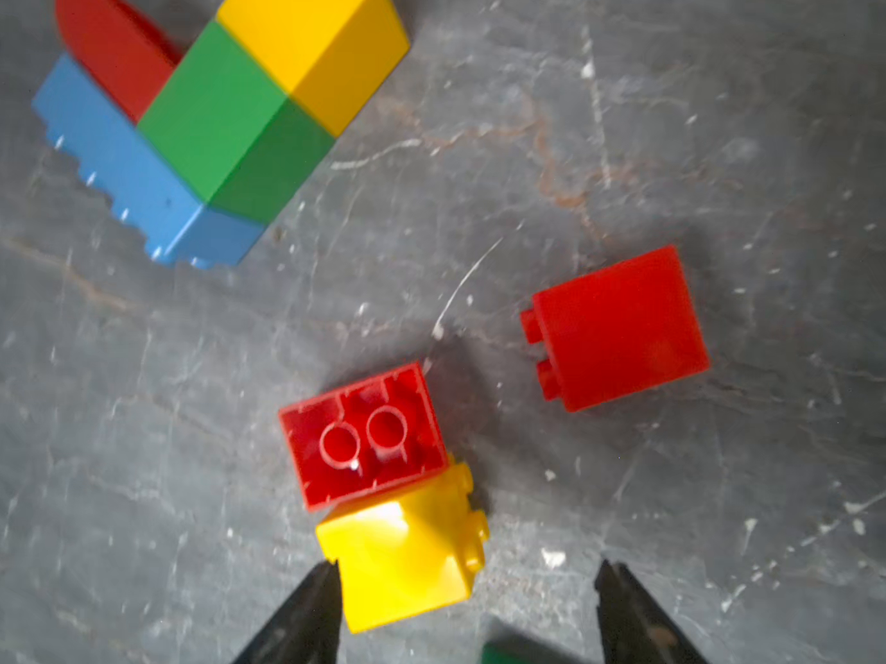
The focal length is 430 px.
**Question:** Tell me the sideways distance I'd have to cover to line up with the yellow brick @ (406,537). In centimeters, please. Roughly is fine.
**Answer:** Left: 2 centimeters

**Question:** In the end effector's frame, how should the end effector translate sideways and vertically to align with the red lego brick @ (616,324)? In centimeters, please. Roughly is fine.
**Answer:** Right: 4 centimeters, then up: 4 centimeters

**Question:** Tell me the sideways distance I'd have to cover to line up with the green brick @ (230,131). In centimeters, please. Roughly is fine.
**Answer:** Left: 7 centimeters

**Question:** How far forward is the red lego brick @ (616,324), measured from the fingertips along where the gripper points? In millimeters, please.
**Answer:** ~40 millimeters

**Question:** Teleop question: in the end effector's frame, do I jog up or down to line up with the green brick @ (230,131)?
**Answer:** Up

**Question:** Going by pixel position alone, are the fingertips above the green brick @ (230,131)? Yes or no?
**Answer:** No

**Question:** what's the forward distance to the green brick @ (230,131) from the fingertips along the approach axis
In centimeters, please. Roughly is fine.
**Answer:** ~7 centimeters

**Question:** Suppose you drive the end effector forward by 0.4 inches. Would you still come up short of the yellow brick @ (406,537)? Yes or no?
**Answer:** Yes

